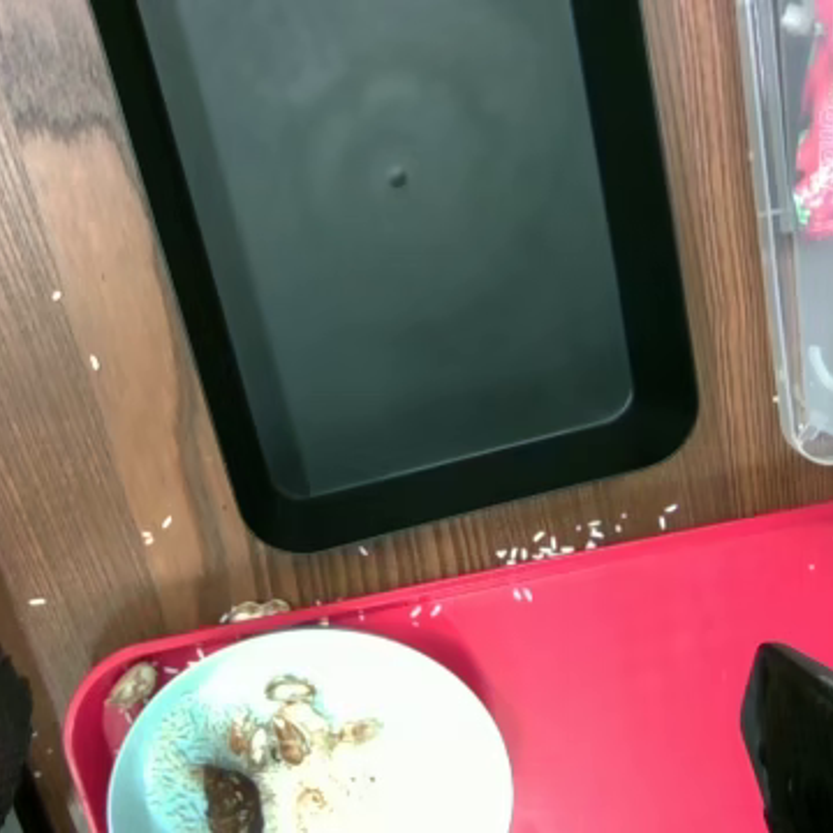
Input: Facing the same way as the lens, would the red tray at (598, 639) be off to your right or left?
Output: Right.
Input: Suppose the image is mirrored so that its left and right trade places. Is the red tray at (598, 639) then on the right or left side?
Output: Left.
